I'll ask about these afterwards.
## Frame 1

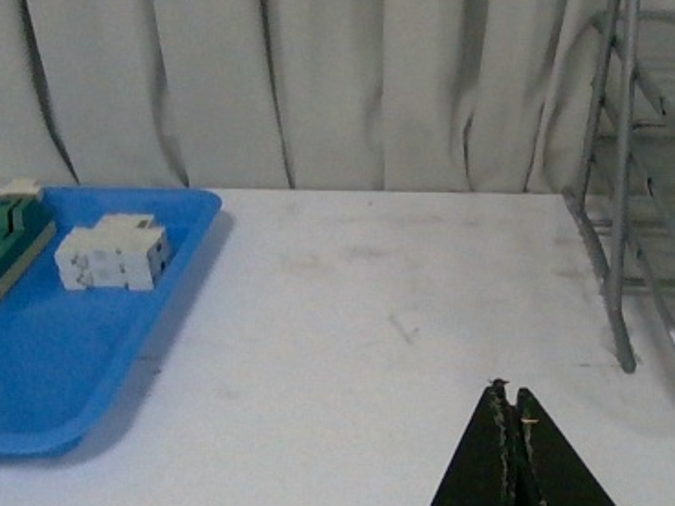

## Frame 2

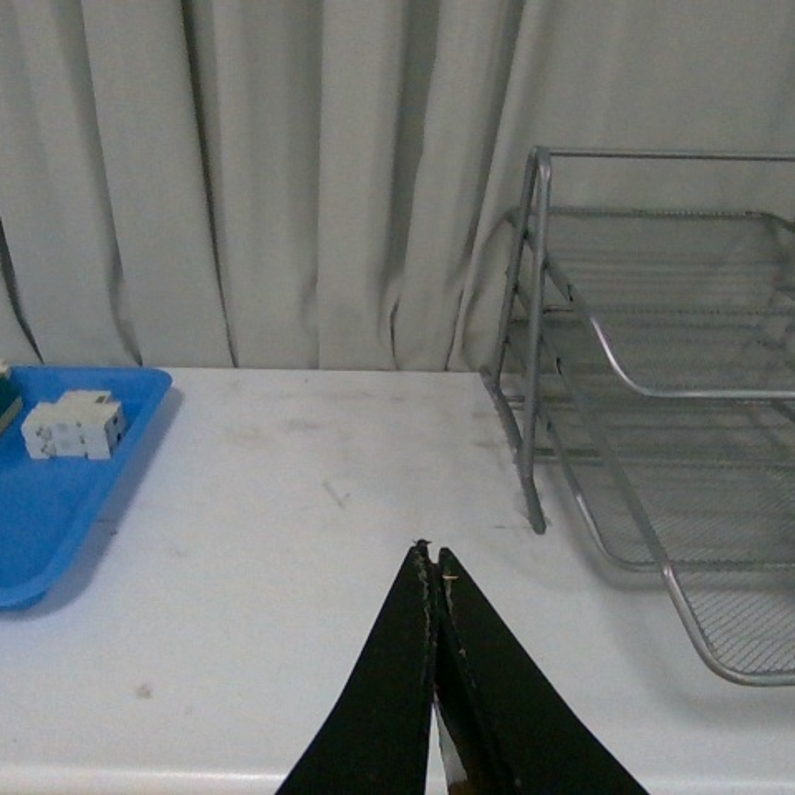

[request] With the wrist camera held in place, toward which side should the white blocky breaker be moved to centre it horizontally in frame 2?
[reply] right
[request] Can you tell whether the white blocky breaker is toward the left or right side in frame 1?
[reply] left
